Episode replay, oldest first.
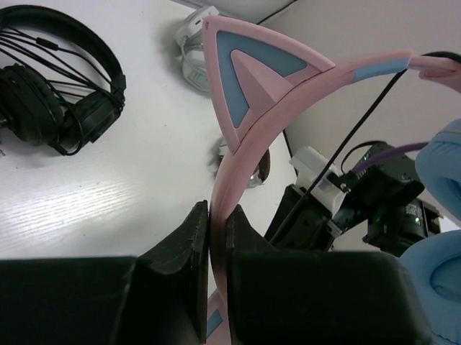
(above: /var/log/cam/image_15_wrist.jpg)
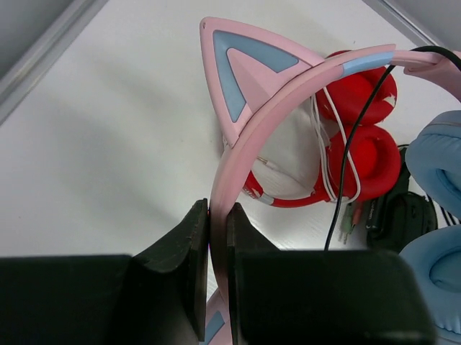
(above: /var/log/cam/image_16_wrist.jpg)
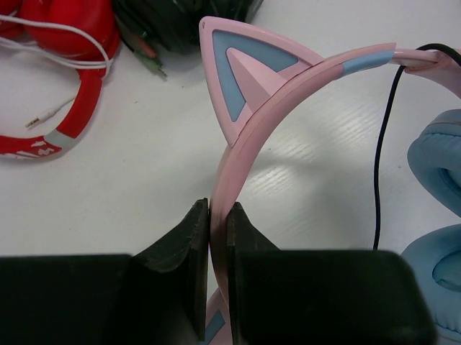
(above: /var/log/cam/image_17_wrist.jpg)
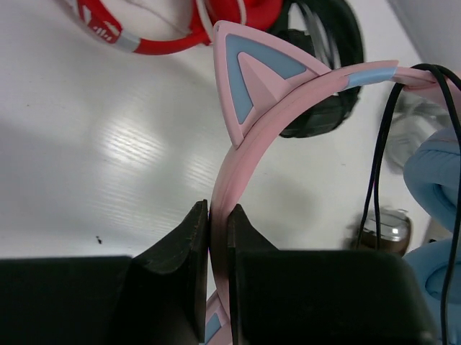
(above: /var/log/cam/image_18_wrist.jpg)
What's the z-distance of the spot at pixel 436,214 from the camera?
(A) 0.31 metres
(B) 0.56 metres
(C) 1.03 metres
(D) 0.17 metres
D
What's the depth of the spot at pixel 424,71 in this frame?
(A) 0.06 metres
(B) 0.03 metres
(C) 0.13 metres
C
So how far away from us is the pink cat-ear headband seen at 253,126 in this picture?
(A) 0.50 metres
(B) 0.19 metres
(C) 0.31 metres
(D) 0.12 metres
D
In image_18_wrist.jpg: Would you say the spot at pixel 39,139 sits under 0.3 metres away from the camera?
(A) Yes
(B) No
A
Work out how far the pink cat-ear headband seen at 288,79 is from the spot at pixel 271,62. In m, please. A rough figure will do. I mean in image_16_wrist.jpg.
0.01 metres
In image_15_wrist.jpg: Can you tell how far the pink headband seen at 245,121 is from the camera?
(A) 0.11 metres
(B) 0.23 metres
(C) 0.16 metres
A
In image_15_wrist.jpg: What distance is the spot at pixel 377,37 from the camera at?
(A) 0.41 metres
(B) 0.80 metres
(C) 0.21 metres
B
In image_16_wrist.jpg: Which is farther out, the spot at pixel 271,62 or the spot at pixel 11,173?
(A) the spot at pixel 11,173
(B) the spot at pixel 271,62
A
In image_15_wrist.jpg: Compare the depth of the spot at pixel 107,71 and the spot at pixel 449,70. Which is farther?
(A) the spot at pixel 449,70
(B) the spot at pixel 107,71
B
